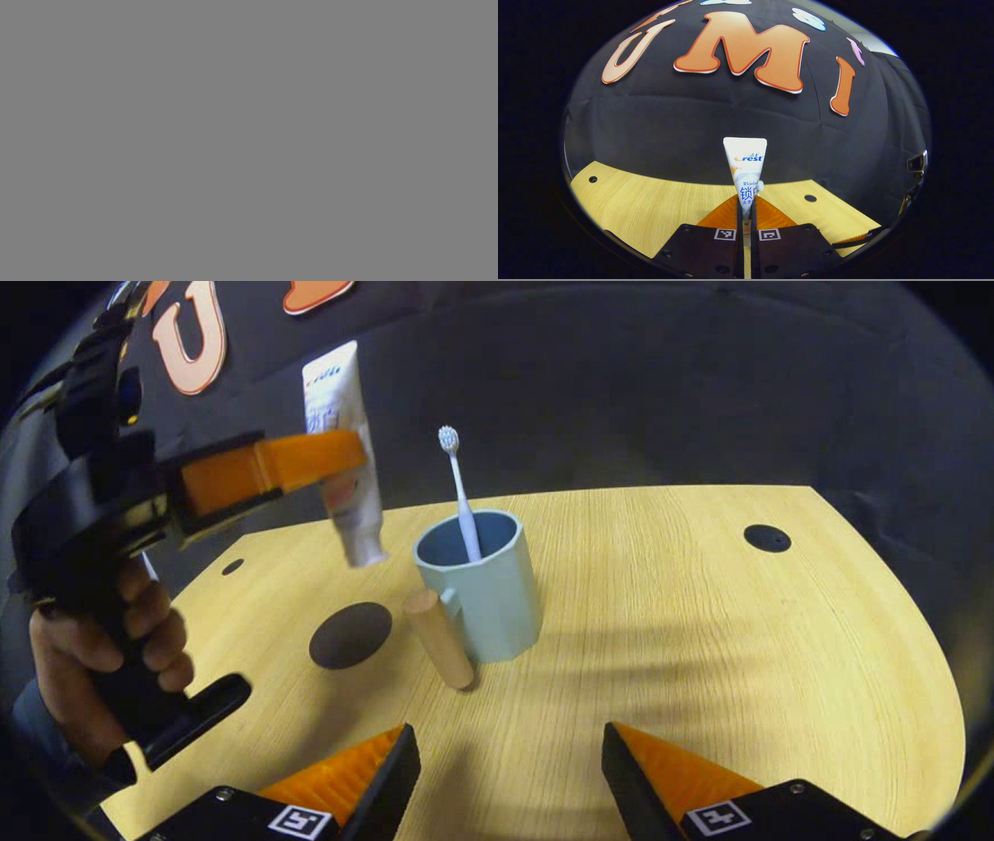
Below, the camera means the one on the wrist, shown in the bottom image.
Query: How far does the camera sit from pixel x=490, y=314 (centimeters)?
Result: 29.8
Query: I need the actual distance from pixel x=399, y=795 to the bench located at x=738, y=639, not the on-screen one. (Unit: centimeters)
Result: 26.1
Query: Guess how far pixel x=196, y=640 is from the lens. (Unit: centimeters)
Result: 38.0
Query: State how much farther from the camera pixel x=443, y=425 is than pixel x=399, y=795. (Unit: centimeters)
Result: 31.3
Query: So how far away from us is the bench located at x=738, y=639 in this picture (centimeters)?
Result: 23.3
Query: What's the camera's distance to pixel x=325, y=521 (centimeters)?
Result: 59.0
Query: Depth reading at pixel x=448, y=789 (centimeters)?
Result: 18.7
